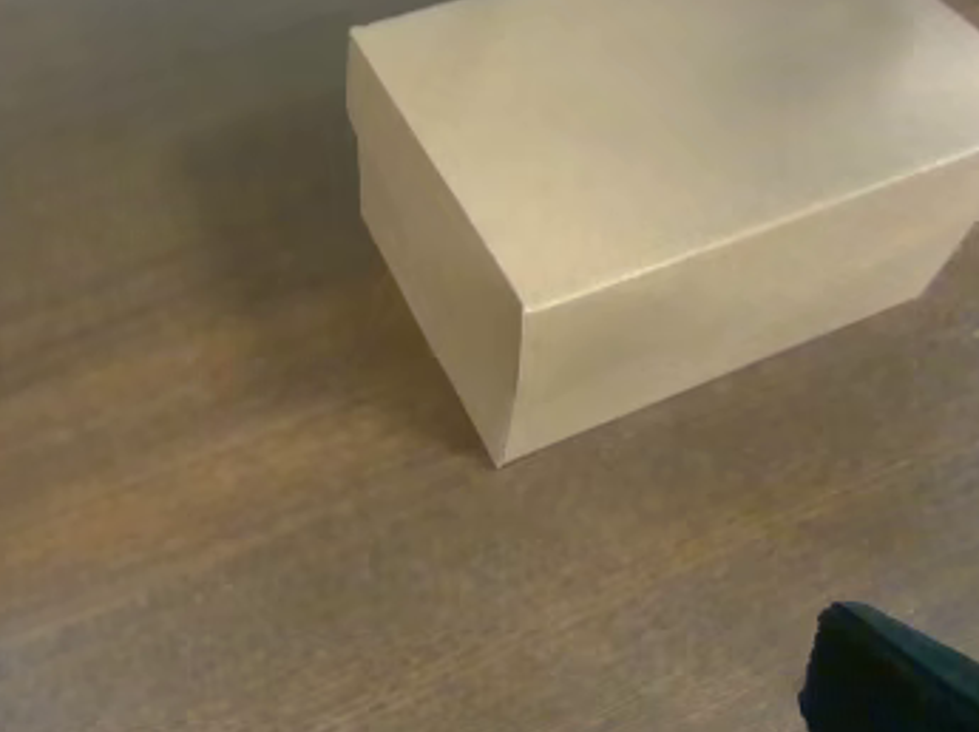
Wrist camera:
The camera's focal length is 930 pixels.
How far is it, along the gripper's heading, from the fingertips to the box at (699, 134) in inches? Digits only. 8.4
Is the box at (699, 134) to the gripper's left or to its right? right
